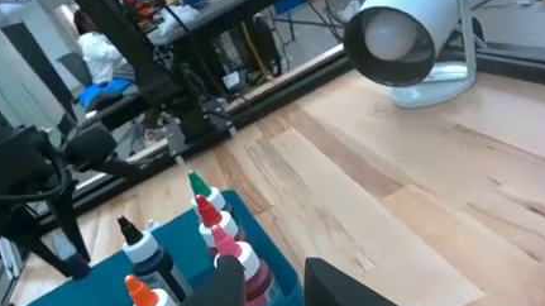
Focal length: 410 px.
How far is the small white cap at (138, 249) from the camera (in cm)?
34.4
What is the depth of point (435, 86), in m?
0.51
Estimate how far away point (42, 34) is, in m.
4.43
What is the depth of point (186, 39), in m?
1.15
